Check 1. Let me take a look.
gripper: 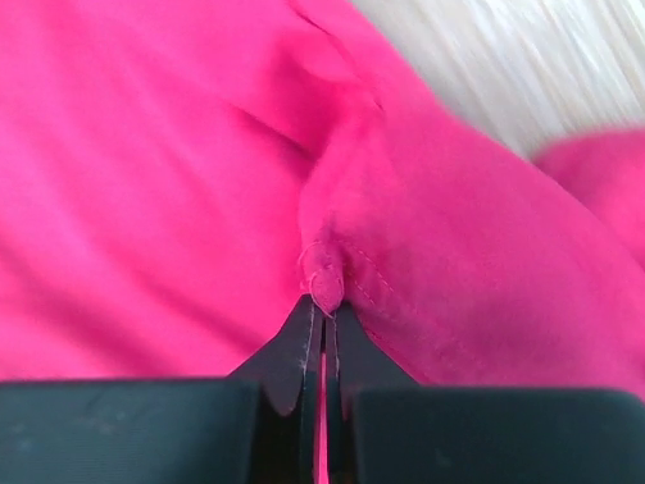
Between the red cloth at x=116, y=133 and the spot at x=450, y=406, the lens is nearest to the spot at x=450, y=406.
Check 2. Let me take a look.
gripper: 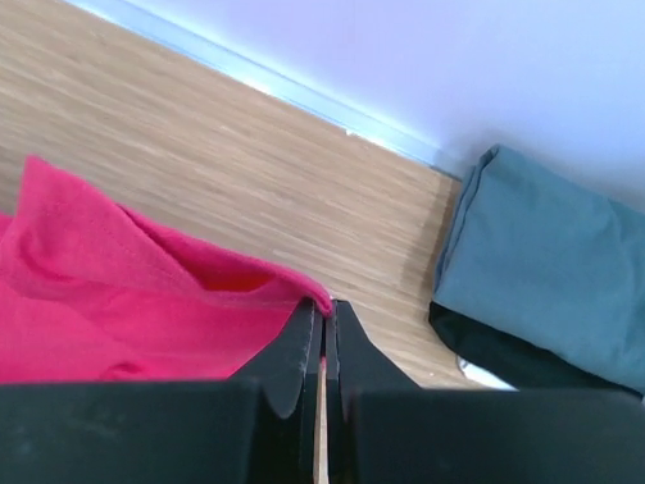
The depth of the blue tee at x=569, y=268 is 45.5 cm.
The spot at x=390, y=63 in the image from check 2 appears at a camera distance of 47.2 cm.
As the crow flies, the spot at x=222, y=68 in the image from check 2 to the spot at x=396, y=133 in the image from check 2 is 19.5 cm.
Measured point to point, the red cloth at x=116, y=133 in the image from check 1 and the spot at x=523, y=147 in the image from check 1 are 15.0 cm apart.
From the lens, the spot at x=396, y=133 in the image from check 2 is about 55.0 cm away.
